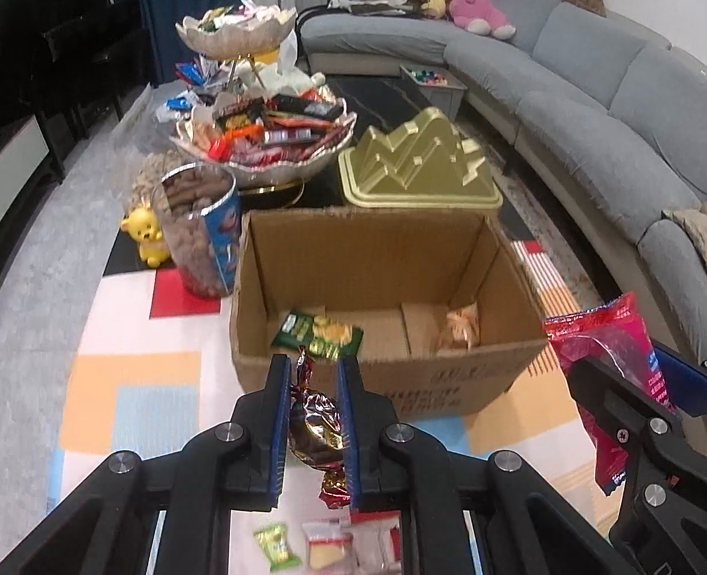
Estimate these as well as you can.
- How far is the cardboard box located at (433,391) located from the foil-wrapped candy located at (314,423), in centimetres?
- approx. 17.2 centimetres
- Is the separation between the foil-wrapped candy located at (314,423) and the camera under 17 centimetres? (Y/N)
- Y
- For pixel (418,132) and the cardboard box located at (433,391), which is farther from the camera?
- pixel (418,132)
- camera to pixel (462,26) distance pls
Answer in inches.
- approx. 65.9 inches
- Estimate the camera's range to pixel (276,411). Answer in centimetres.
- approx. 8.7 centimetres
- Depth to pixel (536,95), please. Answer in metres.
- approx. 1.017 metres
